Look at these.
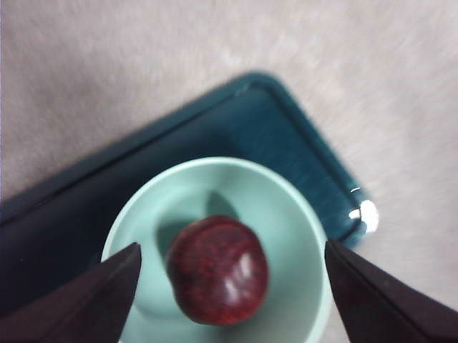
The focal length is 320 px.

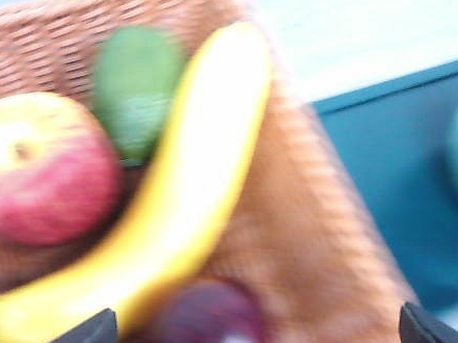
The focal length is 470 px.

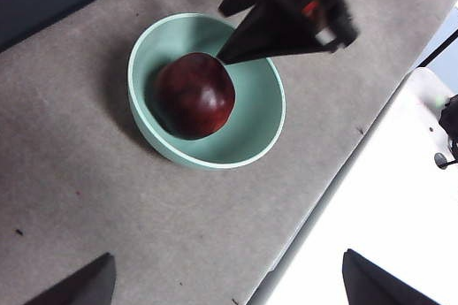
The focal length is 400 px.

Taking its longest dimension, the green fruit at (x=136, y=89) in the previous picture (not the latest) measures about 6.8 centimetres.
